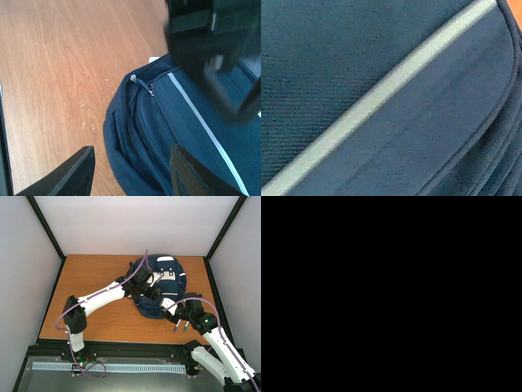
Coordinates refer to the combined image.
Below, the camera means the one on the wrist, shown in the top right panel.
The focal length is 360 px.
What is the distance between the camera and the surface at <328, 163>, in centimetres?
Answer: The depth is 20.1 centimetres.
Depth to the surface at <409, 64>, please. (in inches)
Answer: 8.5 inches.
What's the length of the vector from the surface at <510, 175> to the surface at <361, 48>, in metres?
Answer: Somewhere around 0.129 metres.
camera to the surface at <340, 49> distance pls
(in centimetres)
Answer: Roughly 21.4 centimetres.
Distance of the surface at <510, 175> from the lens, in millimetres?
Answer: Somewhere near 235 millimetres.
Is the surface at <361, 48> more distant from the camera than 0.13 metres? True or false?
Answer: true
